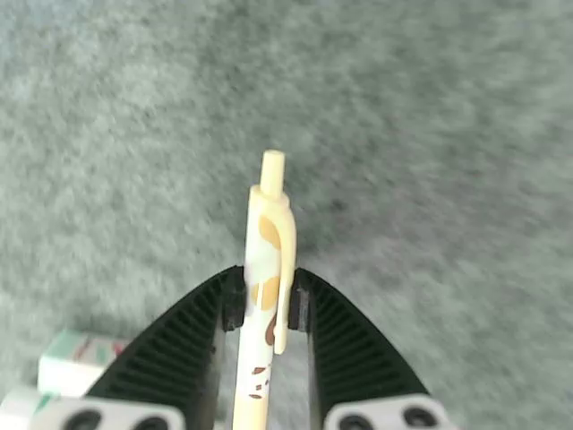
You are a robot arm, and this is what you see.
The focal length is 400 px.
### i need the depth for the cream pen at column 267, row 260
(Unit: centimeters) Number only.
11.5

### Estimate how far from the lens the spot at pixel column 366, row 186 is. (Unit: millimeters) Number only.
120

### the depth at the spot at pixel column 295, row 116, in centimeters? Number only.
11.2

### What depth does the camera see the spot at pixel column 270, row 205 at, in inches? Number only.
4.3

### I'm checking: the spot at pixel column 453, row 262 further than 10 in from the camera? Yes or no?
no

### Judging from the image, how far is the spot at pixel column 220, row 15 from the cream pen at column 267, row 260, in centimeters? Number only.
6.5

